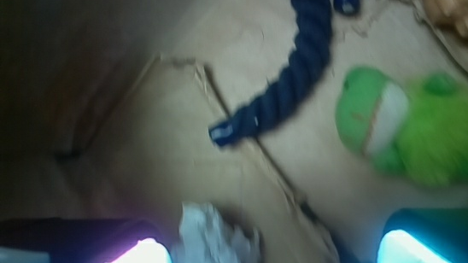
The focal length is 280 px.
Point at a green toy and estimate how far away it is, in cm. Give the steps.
Position in the image: (429, 131)
Endpoints: (425, 183), (434, 74)
Size in the image = sqrt((434 - 425)**2 + (183 - 74)**2) = 109 px
Physical size ~ 4.4 cm
Depth = focal length * physical size / size in the image = 280 * 4.4 / 109 = 11.3 cm
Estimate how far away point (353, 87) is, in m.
0.121
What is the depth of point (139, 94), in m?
0.176
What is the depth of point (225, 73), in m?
0.162
